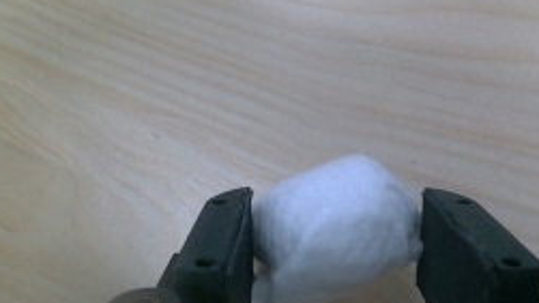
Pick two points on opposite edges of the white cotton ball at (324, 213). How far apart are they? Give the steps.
Actual span ≈ 2.7 cm
Edge pixels: (308, 173), (353, 287)
Span in the image = √((353 - 308)² + (287 - 173)²) = 123 px
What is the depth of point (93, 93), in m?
0.172
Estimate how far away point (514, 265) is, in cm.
7.3
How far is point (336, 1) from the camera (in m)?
0.178
